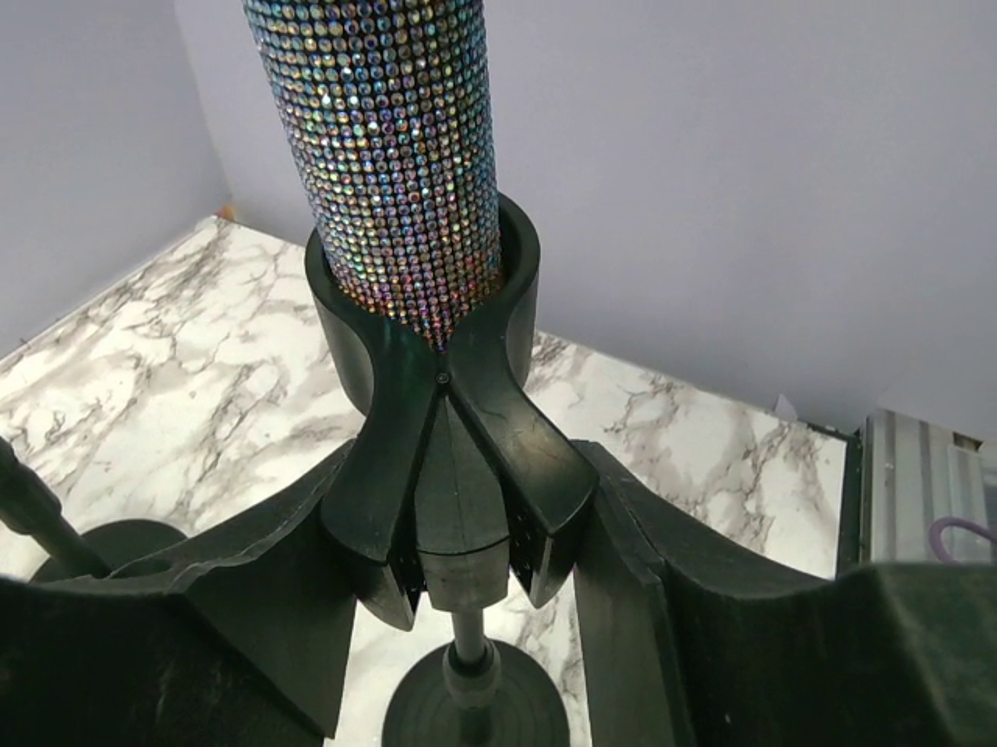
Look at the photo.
Along the camera's viewing axis, the round-base stand near (527, 716) is 356 millimeters out.
With respect to the gripper tips, the lateral displacement of the round-base stand near (527, 716) is 21 millimeters right.
